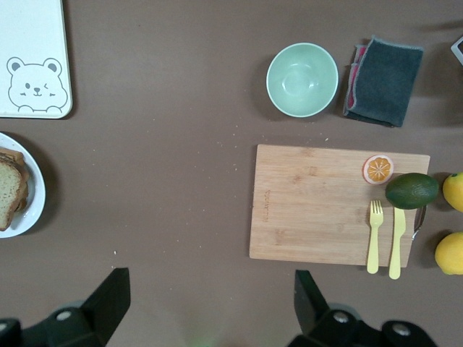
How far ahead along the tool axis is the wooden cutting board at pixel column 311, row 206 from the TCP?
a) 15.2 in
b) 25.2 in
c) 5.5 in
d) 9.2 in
a)
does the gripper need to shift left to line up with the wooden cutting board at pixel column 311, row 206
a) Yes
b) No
b)
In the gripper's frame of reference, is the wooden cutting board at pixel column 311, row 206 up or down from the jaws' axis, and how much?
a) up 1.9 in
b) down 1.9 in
b)
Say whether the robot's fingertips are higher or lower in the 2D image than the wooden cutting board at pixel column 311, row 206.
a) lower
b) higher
a)
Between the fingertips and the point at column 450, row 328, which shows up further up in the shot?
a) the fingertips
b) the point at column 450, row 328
a)
